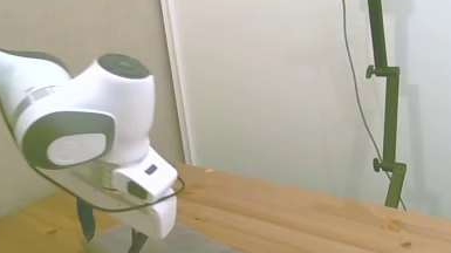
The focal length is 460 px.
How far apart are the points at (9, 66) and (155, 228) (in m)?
0.298
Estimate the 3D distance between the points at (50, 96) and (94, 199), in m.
0.218
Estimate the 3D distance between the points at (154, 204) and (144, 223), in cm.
5.3
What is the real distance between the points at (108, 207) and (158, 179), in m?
0.112
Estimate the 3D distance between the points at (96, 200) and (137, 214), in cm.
7.4
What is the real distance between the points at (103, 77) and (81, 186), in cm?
22.5
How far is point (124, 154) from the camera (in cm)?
61.4
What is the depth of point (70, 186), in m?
0.713
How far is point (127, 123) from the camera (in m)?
0.586
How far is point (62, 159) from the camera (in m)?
0.546
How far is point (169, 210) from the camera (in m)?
0.657
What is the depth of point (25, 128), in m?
0.528
